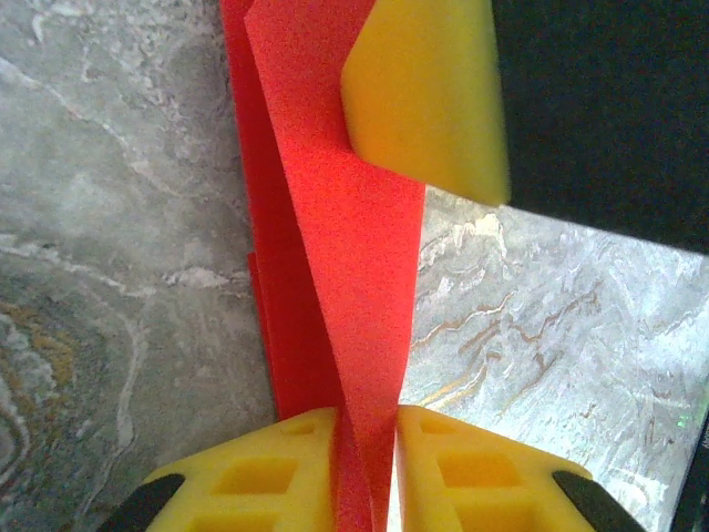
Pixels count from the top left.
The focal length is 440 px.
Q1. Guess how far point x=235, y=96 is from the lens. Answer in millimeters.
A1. 78 mm.

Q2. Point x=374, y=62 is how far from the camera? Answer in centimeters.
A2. 6.3 cm.

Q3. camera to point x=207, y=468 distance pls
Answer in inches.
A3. 2.6 in.

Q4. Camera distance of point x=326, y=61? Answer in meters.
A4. 0.077 m.

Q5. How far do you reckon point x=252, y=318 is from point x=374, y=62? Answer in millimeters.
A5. 51 mm.

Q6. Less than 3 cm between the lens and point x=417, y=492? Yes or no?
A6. No.

